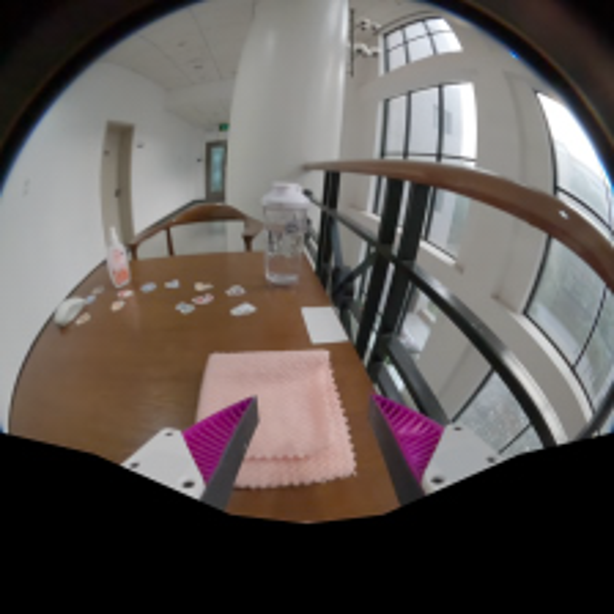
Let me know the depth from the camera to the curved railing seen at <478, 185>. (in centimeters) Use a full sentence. Measured from the camera, the curved railing seen at <478, 185> is 21.9 cm away.
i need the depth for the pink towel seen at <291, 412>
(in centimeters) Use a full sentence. Relative to the camera, the pink towel seen at <291, 412> sits at a depth of 25.0 cm.
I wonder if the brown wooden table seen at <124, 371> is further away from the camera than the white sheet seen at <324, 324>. No.
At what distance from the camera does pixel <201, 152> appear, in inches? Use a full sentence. Measured from the camera, pixel <201, 152> is 230.5 in away.
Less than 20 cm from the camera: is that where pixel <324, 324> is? No.
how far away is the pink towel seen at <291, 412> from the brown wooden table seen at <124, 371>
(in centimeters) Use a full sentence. distance from the brown wooden table seen at <124, 371> to the pink towel seen at <291, 412> is roughly 25.0 cm
